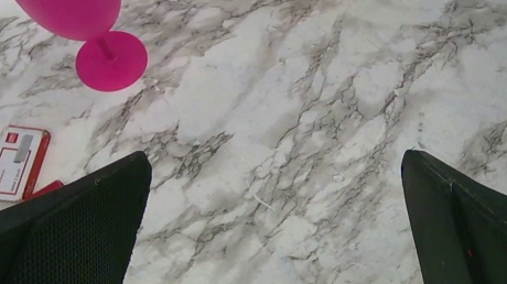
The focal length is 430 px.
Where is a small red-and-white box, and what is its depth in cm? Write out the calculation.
Pixel: (22, 148)
Endpoints: (3, 200), (30, 128)
Apparent size = √((30 − 3)² + (200 − 128)²) = 77 px
Actual size ≈ 6.9 cm
Distance = focal length × actual size / apparent size = 430 × 6.9 / 77 = 38.5 cm
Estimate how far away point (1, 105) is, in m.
0.433
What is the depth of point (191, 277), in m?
0.386
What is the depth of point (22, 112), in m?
0.432
